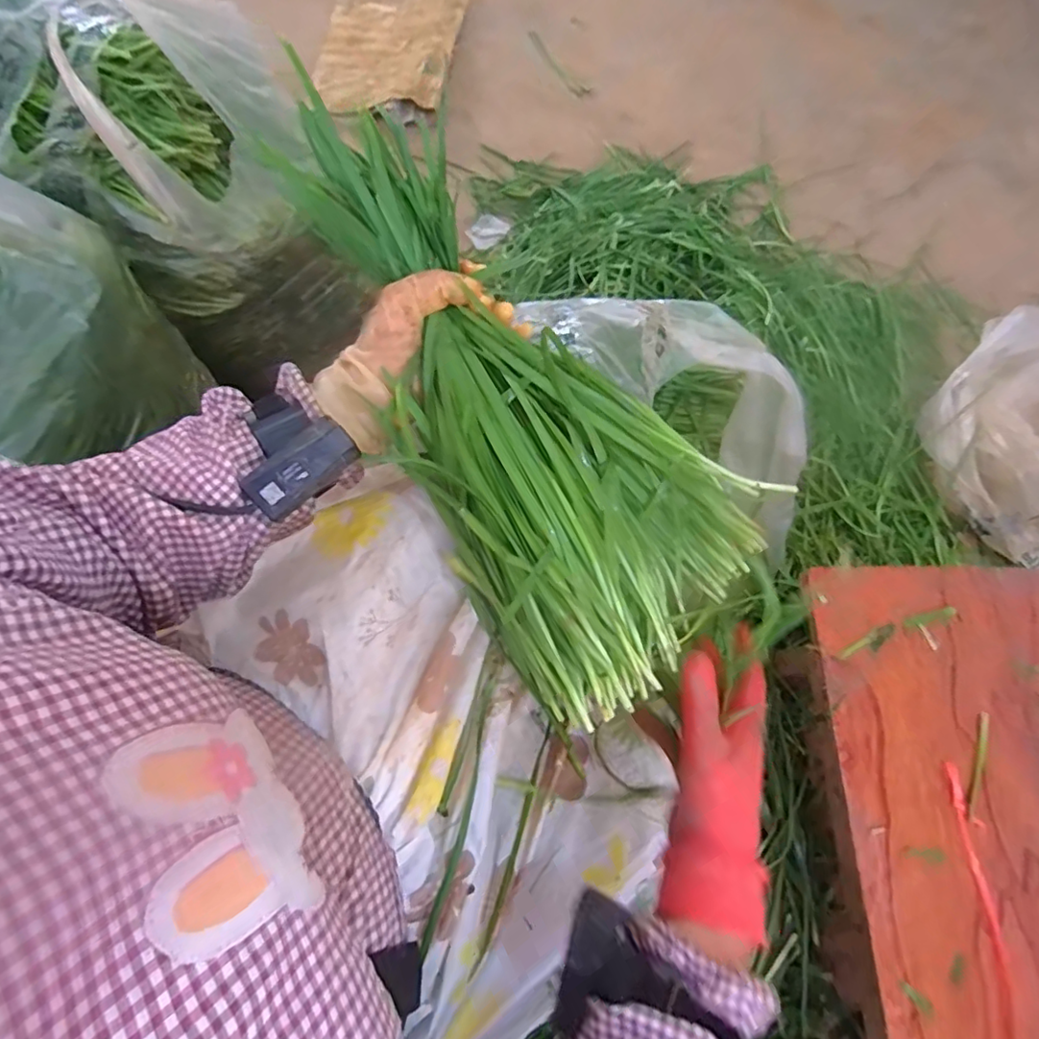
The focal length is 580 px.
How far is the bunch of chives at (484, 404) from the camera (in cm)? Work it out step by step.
Edges: (262, 144), (735, 617)
True span ≈ 46.8 cm
Span in pixels = √((735 − 262)² + (617 − 144)²) = 669 px
Distance from the camera = focal length × true span ÷ span in pixels = 580 × 46.8 ÷ 669 = 40.6 cm
